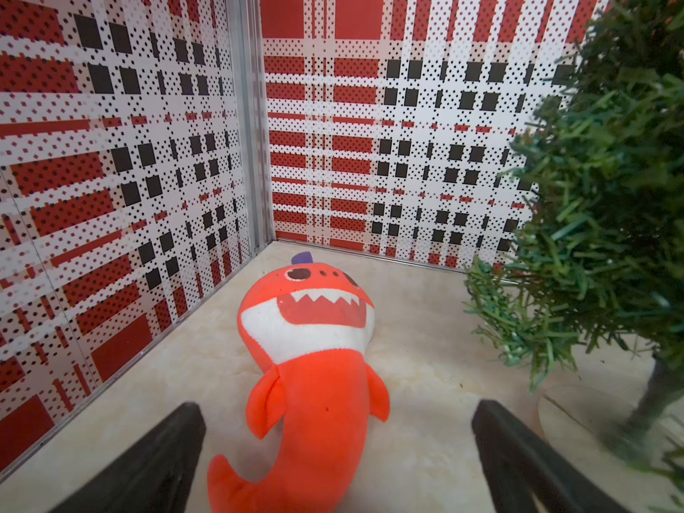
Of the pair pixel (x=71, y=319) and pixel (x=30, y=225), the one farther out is pixel (x=71, y=319).
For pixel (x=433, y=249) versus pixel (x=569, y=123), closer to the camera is pixel (x=569, y=123).
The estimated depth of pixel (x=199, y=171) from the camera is 40.4 cm.
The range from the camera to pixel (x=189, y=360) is 29.3 cm.
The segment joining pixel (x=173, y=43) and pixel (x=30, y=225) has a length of 23.9 cm.
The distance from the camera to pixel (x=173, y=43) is 33.1 cm.
